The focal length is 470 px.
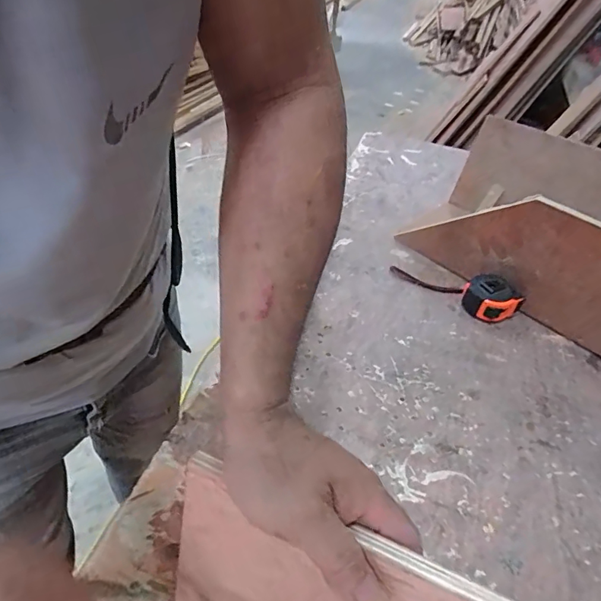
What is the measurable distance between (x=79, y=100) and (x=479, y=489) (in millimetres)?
470

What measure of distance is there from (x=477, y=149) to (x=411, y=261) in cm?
25.5

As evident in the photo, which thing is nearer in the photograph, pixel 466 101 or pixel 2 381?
pixel 2 381

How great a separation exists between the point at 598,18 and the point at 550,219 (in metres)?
1.36

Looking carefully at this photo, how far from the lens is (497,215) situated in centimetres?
63.0

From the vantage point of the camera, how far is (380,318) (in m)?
0.64

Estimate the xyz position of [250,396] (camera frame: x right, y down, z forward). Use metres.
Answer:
(-0.029, 0.056, 0.272)

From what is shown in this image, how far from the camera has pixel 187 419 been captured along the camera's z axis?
498mm

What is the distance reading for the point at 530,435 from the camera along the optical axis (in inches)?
20.44

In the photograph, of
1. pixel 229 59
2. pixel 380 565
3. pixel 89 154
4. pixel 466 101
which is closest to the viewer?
pixel 89 154

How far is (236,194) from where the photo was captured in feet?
1.03

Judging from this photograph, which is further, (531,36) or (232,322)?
(531,36)

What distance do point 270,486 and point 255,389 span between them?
53 mm

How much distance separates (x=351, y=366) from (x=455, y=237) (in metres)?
0.27

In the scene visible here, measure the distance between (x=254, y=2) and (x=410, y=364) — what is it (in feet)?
1.45

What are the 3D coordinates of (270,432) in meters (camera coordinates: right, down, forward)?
(-0.017, 0.074, 0.265)

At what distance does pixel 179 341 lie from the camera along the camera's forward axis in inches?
19.61

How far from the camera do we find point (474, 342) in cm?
62.4

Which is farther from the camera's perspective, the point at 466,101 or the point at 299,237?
the point at 466,101

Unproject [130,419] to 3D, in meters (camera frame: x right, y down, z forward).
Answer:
(-0.231, 0.162, 0.637)

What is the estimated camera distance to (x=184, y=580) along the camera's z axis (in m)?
0.34

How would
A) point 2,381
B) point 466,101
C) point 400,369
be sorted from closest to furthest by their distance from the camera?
point 2,381 < point 400,369 < point 466,101

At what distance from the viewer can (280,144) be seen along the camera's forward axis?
294 mm
